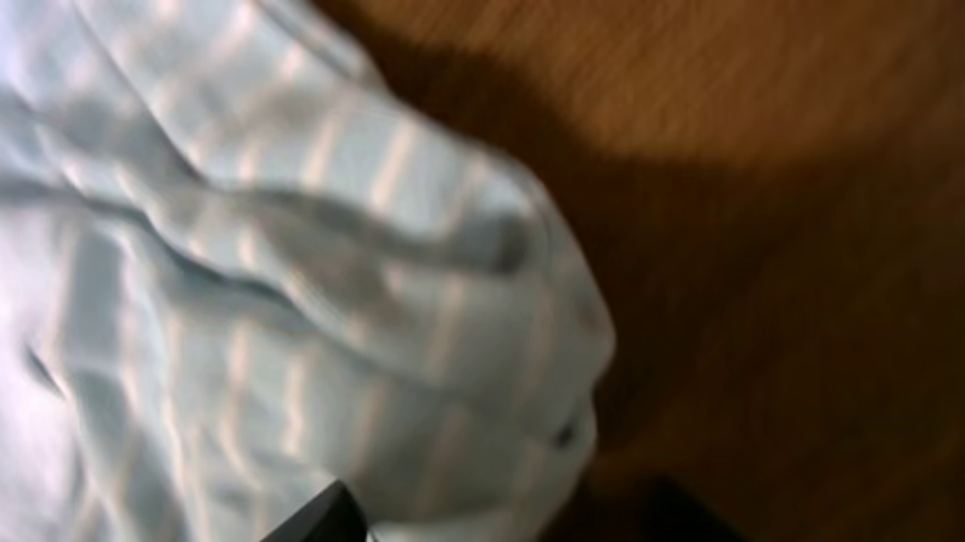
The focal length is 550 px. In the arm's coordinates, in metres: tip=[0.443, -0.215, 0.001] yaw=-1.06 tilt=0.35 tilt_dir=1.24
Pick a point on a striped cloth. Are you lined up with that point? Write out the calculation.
Striped cloth: pixel (284, 306)
Where the gripper would land: (504, 502)
Gap right in the picture: about -0.035 m
Gap up in the picture: about 0.034 m
Picture right, in the arm's axes = (cos(yaw), sin(yaw)) = (cos(-1.06), sin(-1.06)) = (0.489, -0.872)
Picture up, in the arm's axes = (-sin(yaw), cos(yaw)) = (0.872, 0.489)
Move = gap right * picture right + gap up * picture up = -0.035 * (0.489, -0.872) + 0.034 * (0.872, 0.489) = (0.013, 0.047) m
New position = tip + move = (0.443, -0.215) + (0.013, 0.047) = (0.456, -0.168) m
Length of the move = sqrt(0.013^2 + 0.047^2) = 0.049 m
Lined up (within 0.02 m)? 0.049 >= 0.02, so no
